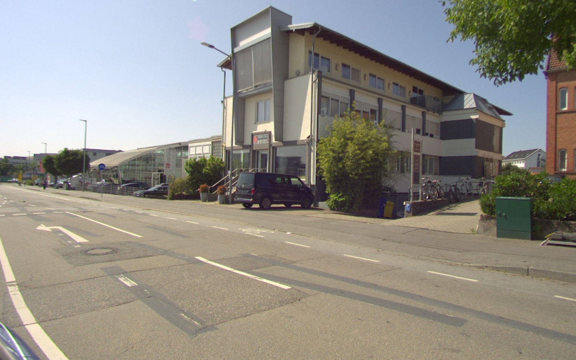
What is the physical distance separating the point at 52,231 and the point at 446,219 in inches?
578

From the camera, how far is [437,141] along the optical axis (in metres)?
33.1

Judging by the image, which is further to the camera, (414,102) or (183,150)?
(183,150)

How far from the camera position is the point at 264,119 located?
85.1 ft

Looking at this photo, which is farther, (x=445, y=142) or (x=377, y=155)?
(x=445, y=142)

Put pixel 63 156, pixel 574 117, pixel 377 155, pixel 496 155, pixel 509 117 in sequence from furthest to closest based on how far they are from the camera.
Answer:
pixel 63 156 > pixel 509 117 > pixel 496 155 > pixel 574 117 > pixel 377 155

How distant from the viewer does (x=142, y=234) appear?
11446 mm

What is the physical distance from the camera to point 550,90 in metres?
25.2

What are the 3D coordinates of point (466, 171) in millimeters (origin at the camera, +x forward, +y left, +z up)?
(31569, -16222, 797)

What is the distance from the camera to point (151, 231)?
12.4m

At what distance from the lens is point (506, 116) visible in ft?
152

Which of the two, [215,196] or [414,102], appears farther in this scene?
[414,102]

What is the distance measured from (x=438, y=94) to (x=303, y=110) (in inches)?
811

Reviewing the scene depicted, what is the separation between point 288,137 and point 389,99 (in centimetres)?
1159

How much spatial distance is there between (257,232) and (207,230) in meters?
1.80

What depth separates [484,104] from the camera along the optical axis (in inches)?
1409

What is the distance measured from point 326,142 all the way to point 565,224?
48.1ft

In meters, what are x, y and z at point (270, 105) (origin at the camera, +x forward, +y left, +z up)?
(25.24, 1.29, 5.26)

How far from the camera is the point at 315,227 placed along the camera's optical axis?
13.4m

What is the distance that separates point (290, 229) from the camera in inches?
520

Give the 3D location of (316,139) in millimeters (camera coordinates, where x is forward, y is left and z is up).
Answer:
(21687, -1743, 2472)

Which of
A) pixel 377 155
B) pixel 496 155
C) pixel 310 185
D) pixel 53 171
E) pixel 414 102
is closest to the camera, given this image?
pixel 377 155

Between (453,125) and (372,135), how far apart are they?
16911 millimetres
